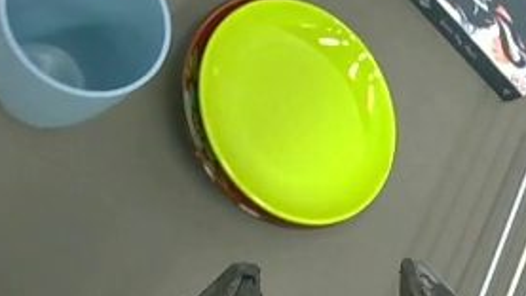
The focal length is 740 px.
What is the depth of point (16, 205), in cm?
40.5
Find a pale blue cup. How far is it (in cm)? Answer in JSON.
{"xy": [78, 38], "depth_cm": 42.0}
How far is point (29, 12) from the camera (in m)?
0.39
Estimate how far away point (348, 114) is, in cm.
51.6
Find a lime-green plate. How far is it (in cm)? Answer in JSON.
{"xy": [295, 95], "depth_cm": 49.5}
